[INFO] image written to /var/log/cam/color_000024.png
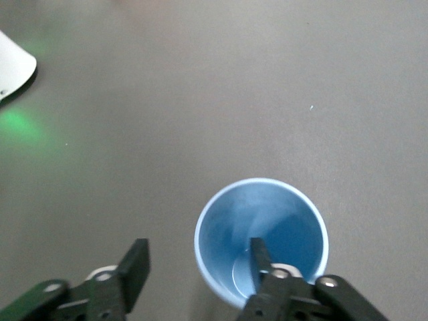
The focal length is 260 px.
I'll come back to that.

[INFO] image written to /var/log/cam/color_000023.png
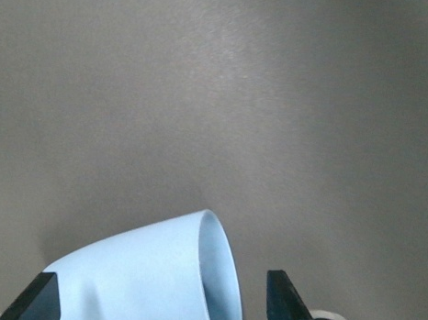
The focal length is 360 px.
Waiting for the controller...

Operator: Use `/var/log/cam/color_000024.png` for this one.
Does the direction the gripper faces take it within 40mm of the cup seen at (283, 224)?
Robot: no
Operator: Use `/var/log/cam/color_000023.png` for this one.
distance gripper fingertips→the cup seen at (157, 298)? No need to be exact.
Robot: 5mm
